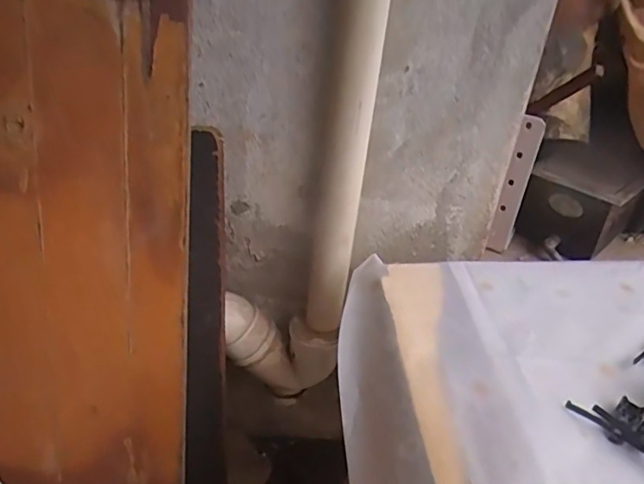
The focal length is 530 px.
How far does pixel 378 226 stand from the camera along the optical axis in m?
0.699

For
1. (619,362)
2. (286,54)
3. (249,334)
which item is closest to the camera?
(619,362)

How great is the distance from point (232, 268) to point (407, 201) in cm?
25.4

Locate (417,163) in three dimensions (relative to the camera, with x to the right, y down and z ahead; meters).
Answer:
(0.116, -0.095, 0.647)

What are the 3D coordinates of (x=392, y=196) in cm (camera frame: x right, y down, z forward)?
(8.9, -5.7, 67.4)

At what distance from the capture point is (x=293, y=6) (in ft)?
1.822

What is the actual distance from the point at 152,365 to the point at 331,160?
0.326 m

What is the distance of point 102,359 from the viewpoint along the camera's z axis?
2.157 feet

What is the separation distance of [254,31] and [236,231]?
0.252 m

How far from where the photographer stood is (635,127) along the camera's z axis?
2.192ft

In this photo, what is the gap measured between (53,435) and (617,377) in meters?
0.671

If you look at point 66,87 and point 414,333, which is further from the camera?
point 66,87

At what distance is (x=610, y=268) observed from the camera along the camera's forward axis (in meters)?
0.669

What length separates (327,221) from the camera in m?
0.665

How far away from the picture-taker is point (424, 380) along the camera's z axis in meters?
0.480

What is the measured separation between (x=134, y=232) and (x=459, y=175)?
389 mm

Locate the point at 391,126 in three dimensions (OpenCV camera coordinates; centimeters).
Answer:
(8.1, -13.4, 62.0)

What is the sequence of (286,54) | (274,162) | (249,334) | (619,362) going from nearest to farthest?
1. (619,362)
2. (286,54)
3. (274,162)
4. (249,334)

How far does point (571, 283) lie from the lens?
62.6 cm

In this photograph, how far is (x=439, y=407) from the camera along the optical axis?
45.3 centimetres

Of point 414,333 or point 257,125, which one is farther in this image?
point 257,125

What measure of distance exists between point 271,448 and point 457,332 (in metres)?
0.537
